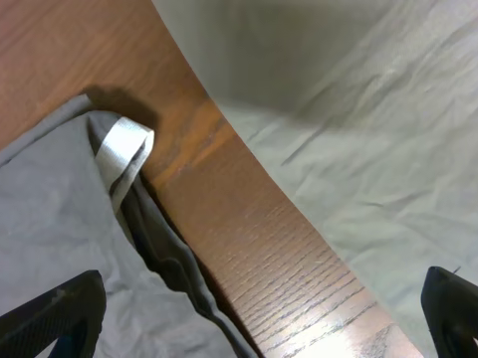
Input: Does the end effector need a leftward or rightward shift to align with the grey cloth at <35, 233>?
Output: left
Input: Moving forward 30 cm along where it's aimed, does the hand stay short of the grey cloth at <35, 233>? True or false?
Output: false
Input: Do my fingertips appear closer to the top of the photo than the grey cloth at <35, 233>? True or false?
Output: false
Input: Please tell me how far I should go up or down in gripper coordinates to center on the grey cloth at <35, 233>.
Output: 8.3 cm down
